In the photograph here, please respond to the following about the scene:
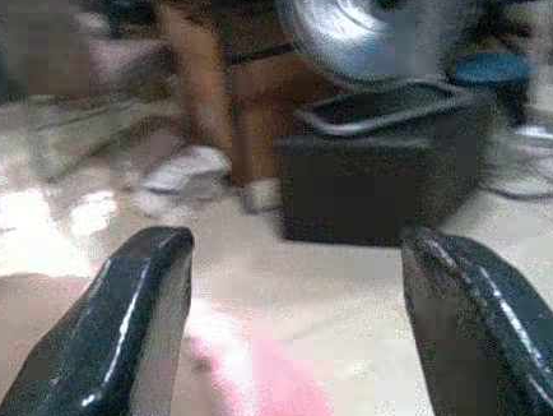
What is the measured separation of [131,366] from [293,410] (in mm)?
619

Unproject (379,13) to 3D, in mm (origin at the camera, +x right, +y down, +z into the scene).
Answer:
(214, -407, 1088)

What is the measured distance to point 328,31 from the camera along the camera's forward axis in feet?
3.597

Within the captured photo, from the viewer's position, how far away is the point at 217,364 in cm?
63.7

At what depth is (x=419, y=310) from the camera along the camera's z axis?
0.096m

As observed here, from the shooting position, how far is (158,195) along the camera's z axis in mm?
1492

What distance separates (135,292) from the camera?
0.071 metres

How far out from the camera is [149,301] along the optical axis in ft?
0.231

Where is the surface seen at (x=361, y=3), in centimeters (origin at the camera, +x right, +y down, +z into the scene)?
(17.7, -42.9, 108.7)

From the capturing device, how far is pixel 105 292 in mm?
72

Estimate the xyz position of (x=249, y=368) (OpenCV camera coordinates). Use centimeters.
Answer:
(-3.4, 19.4, 63.7)

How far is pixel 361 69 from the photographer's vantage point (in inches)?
44.40

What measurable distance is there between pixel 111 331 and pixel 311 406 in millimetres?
678

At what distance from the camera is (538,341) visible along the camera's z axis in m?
0.065
